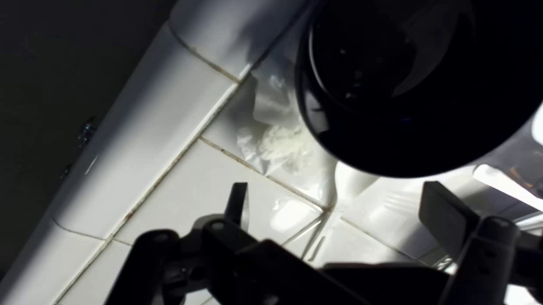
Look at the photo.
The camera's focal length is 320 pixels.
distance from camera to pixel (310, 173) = 8.0 in.
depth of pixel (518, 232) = 4.3 in.
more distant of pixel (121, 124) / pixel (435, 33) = Pixel (121, 124).
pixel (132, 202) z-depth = 8.1 in.
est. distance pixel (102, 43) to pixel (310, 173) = 43.6 in.
